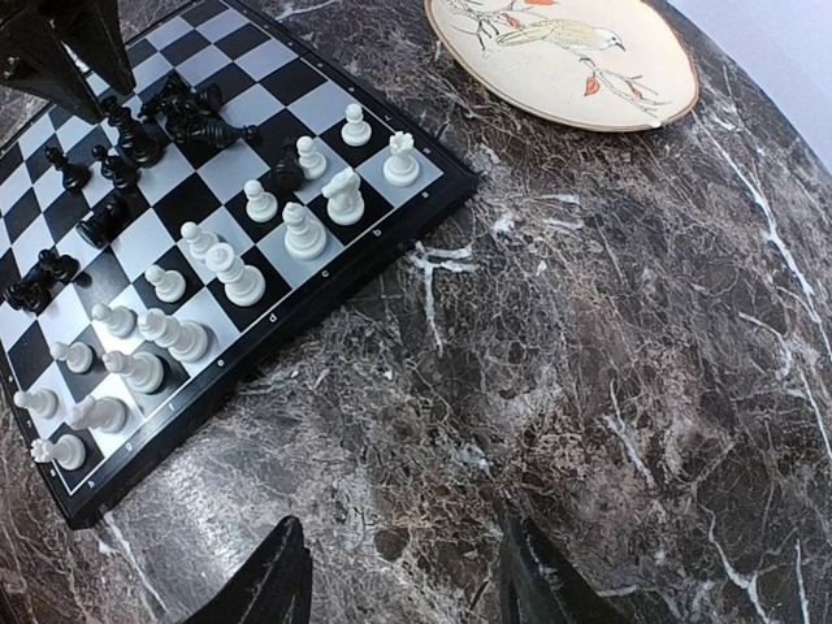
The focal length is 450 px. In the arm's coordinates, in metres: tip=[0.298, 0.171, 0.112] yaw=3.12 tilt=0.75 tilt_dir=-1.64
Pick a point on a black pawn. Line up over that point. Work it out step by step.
Black pawn: pixel (76, 174)
Going straight down, the gripper lands at: (397, 495)
Gap right in the image ~ -0.195 m
Gap up in the image ~ 0.166 m
Image right, in the arm's axes = (cos(yaw), sin(yaw)) = (cos(3.12), sin(3.12)) = (-1.000, 0.022)
Image up, in the arm's axes = (-sin(yaw), cos(yaw)) = (-0.022, -1.000)
Move = gap right * image right + gap up * image up = -0.195 * (-1.000, 0.022) + 0.166 * (-0.022, -1.000) = (0.191, -0.170) m
New position = tip + move = (0.298, 0.171) + (0.191, -0.170) = (0.489, 0.001) m
Distance to move = sqrt(0.191**2 + (-0.170)**2) = 0.256 m
Lined up before moving (within 0.02 m)? 0.256 >= 0.02, so no
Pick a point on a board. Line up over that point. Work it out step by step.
Board: pixel (284, 90)
Going straight down, the gripper lands at: (397, 495)
Gap right in the image ~ -0.068 m
Gap up in the image ~ 0.220 m
Image right, in the arm's axes = (cos(yaw), sin(yaw)) = (cos(3.12), sin(3.12)) = (-1.000, 0.022)
Image up, in the arm's axes = (-sin(yaw), cos(yaw)) = (-0.022, -1.000)
Move = gap right * image right + gap up * image up = -0.068 * (-1.000, 0.022) + 0.220 * (-0.022, -1.000) = (0.063, -0.221) m
New position = tip + move = (0.298, 0.171) + (0.063, -0.221) = (0.361, -0.050) m
Distance to move = sqrt(0.063**2 + (-0.221)**2) = 0.230 m
Lined up before moving (within 0.02 m)? 0.230 >= 0.02, so no
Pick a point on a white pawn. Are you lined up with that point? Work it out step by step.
White pawn: pixel (356, 130)
Going straight down, the gripper lands at: (397, 495)
Gap right in the image ~ -0.021 m
Gap up in the image ~ 0.178 m
Image right, in the arm's axes = (cos(yaw), sin(yaw)) = (cos(3.12), sin(3.12)) = (-1.000, 0.022)
Image up, in the arm's axes = (-sin(yaw), cos(yaw)) = (-0.022, -1.000)
Move = gap right * image right + gap up * image up = -0.021 * (-1.000, 0.022) + 0.178 * (-0.022, -1.000) = (0.017, -0.178) m
New position = tip + move = (0.298, 0.171) + (0.017, -0.178) = (0.315, -0.007) m
Distance to move = sqrt(0.017**2 + (-0.178)**2) = 0.179 m
Lined up (within 0.02 m)? 0.179 >= 0.02, so no
